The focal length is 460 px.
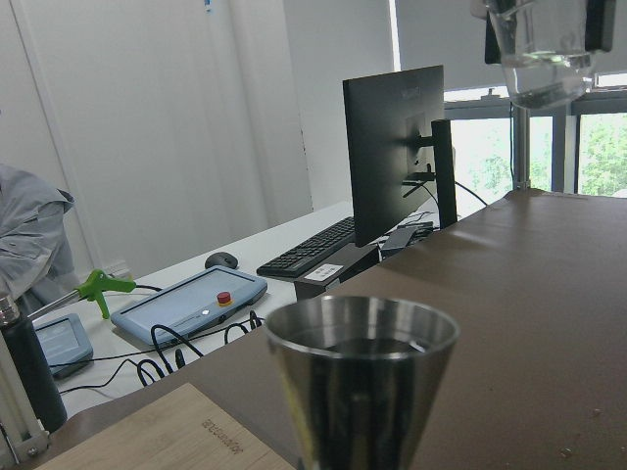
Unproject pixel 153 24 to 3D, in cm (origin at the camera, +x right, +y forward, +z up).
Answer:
(-86.0, 243.4, 113.9)

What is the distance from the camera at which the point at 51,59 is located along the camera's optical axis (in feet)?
7.019

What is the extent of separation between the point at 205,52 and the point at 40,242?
1.800 meters

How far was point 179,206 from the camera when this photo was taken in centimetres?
268.1

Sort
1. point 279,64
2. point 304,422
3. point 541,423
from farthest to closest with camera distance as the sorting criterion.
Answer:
point 279,64
point 541,423
point 304,422

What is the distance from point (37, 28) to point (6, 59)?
0.202 metres

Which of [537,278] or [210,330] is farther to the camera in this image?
[210,330]

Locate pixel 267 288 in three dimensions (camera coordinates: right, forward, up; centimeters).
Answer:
(-10.9, 108.1, -12.1)

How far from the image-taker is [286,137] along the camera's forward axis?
7.843ft

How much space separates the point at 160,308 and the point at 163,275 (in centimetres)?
26.4

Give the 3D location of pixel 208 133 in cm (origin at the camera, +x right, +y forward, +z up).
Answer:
(-63.6, 273.9, 62.5)

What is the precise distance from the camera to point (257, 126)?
2496 mm

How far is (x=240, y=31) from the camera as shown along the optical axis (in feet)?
7.695

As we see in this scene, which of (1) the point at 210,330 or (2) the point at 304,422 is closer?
(2) the point at 304,422

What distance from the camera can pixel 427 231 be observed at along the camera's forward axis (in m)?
1.177

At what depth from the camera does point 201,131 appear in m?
2.707

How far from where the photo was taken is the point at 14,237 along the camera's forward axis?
3.618ft

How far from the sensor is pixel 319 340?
0.410 feet

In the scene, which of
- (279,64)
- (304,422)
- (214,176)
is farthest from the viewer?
(214,176)

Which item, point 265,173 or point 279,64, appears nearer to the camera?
point 279,64

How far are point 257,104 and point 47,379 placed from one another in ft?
6.495

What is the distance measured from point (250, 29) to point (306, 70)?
1.160ft

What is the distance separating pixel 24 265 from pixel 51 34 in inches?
61.31
